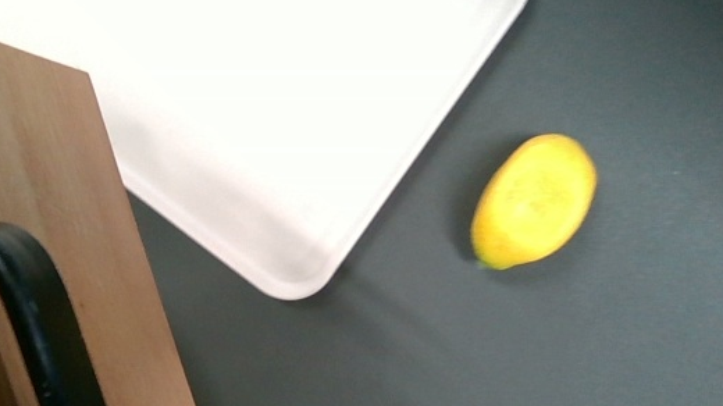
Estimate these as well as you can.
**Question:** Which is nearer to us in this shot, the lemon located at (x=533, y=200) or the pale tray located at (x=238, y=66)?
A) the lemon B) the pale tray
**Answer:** A)

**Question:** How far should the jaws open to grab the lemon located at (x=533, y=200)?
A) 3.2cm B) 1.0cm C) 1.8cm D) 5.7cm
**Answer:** D)

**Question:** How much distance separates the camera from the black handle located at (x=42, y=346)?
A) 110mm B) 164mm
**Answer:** A)

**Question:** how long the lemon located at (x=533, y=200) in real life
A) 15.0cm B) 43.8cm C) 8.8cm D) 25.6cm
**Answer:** C)

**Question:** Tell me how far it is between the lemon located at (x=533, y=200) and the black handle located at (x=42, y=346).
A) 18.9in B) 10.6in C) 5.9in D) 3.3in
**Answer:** B)

